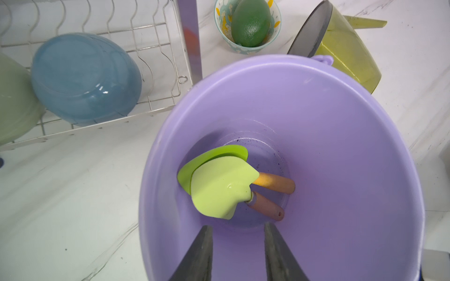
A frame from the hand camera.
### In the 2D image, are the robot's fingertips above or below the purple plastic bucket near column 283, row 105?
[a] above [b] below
b

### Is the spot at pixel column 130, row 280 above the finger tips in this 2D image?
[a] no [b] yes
a

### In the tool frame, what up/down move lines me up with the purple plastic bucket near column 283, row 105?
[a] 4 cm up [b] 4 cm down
a

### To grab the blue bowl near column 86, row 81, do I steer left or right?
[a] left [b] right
a

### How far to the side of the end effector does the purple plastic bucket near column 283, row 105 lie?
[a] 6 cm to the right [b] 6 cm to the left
a

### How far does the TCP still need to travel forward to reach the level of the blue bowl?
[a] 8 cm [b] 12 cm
b

